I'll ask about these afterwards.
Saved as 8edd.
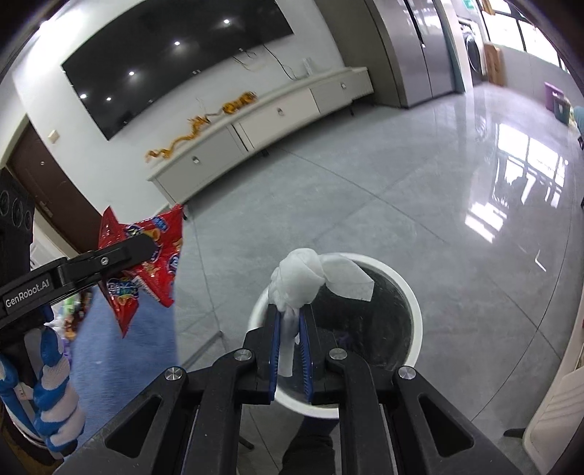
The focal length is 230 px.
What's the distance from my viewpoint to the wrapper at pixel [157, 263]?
14.2 centimetres.
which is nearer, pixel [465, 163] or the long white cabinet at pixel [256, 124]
Pixel [465, 163].
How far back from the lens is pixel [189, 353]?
73.7 centimetres.
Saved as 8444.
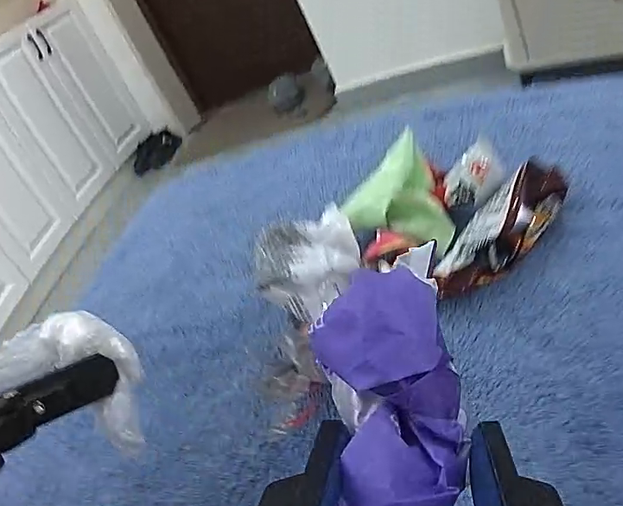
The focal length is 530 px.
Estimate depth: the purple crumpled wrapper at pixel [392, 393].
10.5 centimetres.
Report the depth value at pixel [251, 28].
230.3 centimetres.
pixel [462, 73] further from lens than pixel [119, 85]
No.
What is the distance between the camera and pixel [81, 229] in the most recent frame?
207.5 centimetres.
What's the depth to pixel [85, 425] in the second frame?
35.5 centimetres.
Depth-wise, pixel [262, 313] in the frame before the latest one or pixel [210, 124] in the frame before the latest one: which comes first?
Pixel [262, 313] in the frame before the latest one.
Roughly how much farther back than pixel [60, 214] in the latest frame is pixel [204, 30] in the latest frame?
38.5 centimetres.
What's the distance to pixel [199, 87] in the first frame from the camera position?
116.3 centimetres.
